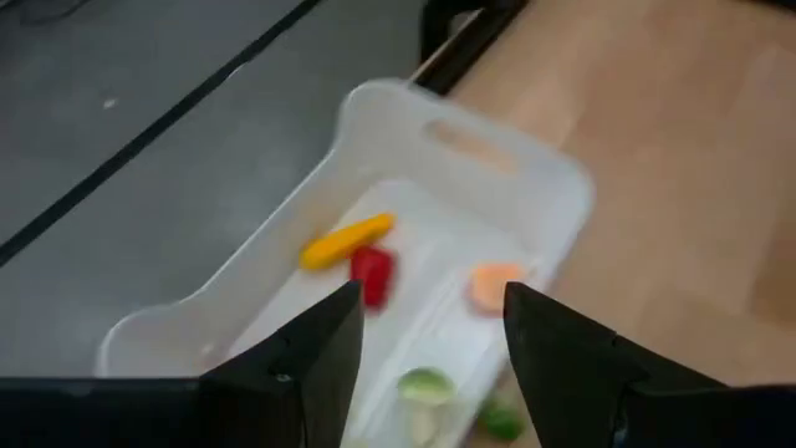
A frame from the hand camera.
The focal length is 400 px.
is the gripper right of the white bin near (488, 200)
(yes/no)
no
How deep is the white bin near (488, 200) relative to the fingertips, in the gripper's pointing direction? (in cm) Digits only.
14.3
